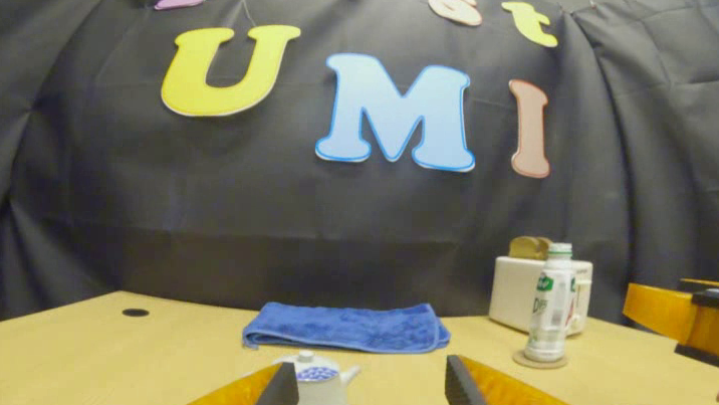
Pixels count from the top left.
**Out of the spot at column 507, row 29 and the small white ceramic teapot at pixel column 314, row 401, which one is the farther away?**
The spot at column 507, row 29

